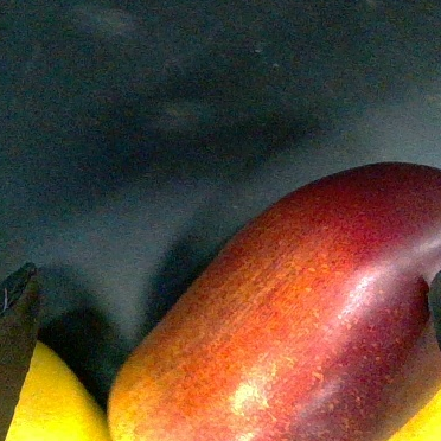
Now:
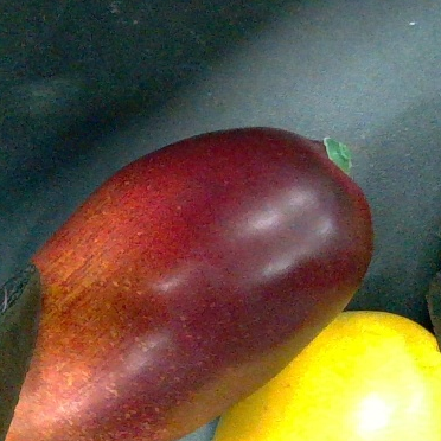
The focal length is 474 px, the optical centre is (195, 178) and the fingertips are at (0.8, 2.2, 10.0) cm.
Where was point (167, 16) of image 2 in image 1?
[306, 64]
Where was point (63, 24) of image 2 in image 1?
[208, 53]
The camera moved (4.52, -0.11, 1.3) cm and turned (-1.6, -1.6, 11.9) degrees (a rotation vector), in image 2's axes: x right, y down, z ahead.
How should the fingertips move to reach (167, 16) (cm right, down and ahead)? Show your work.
Match in image 1: (306, 64)
Lens distortion: small
Corrected for the turn = (306, 64) rotated by (1.6, 1.6, -11.9) degrees = (293, 27)
Disparity in x = 293 − 167 = 126 px
Pixels from centre = 293 − 195 = 98 px
Depth = (focal length × move right − pixels from centre × move ahead) / disparity = (474 × 4.52 − 98 × 1.3) / 126 = (2142.48 − 127.4) / 126 = 2015.08 / 126 = 16.0 cm
Right of the camera = (x − centre x) × depth / focal length = (167 − 195) × 16.0 / 474 = -0.9 cm
Down from the camera = (y − centre y) × depth / focal length = (16 − 178) × 16.0 / 474 = -5.5 cm
From the fingertips = (right, down, depth) − fingertips = (-0.9, -5.5, 16.0) − (0.8, 2.2, 10.0) = (-1.7, -7.7, 6.0) cm
Would closing now pinch that exact spot? no
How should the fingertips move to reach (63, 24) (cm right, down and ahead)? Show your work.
Match in image 1: (208, 53)
Lens distortion: small
Corrected for the turn = (208, 53) rotated by (1.6, 1.6, -11.9) degrees = (194, 37)
Disparity in x = 194 − 63 = 131 px
Pixels from centre = 194 − 195 = -1 px
Depth = (focal length × move right − pixels from centre × move ahead) / disparity = (474 × 4.52 − (-1) × 1.3) / 131 = (2142.48 − (-1.3)) / 131 = 2143.78 / 131 = 16.4 cm
Right of the camera = (x − centre x) × depth / focal length = (63 − 195) × 16.4 / 474 = -4.6 cm
Down from the camera = (y − centre y) × depth / focal length = (24 − 178) × 16.4 / 474 = -5.3 cm
From the fingertips = (right, down, depth) − fingertips = (-4.6, -5.3, 16.4) − (0.8, 2.2, 10.0) = (-5.4, -7.5, 6.4) cm
Would closing now pinch that exact spot? no
